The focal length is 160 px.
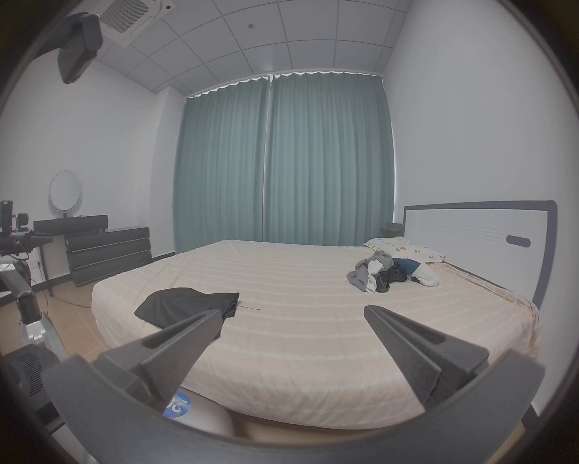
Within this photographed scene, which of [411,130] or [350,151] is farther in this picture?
[350,151]

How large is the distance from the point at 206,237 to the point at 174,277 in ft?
5.63

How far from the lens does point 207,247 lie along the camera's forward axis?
1.32m

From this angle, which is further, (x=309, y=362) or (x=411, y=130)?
(x=411, y=130)

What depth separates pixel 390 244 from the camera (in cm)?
115.6

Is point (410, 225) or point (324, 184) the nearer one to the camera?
point (410, 225)

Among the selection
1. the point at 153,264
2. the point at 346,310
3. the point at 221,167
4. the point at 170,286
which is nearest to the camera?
the point at 346,310

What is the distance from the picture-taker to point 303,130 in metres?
1.82

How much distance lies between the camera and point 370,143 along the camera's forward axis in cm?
170.6

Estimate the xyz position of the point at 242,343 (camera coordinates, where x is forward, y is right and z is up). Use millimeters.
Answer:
(338, -119, -280)

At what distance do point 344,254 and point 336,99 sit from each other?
80.41 inches

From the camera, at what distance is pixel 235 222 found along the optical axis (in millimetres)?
2116

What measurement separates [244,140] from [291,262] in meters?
1.86

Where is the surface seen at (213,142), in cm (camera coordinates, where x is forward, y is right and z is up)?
(202.3, -114.7, 135.8)

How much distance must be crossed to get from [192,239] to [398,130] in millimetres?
3286

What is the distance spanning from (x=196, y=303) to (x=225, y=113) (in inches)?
103.38

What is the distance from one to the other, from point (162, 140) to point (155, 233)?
1443 millimetres

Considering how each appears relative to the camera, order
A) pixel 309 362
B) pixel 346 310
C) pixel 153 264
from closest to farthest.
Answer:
pixel 309 362
pixel 346 310
pixel 153 264

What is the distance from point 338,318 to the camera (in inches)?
17.77

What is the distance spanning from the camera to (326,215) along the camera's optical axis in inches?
75.46

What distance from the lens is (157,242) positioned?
1.96 m

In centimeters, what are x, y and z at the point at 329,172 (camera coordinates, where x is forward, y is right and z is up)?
(183.7, 50.2, 74.5)

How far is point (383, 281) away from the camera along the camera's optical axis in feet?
2.03
